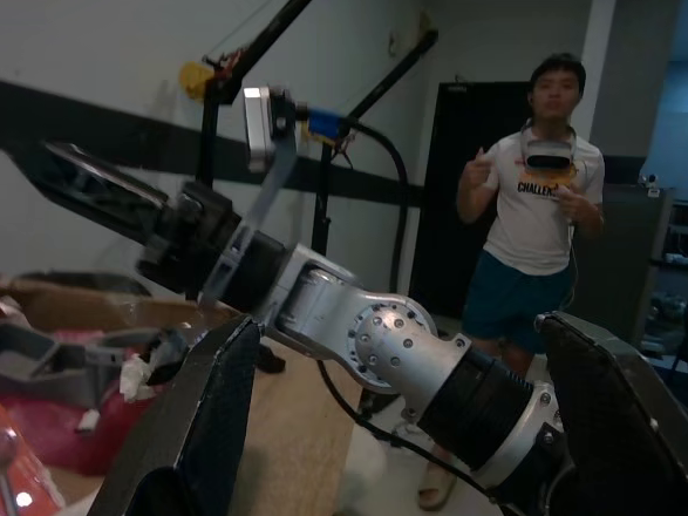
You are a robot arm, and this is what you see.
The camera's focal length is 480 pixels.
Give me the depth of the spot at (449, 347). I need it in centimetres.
26.2 cm

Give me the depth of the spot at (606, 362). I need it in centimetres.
8.2 cm

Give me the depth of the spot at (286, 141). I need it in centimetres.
24.2 cm

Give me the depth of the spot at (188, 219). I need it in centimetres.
25.7 cm

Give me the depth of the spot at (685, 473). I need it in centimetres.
6.3 cm

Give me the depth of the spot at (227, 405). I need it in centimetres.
8.1 cm

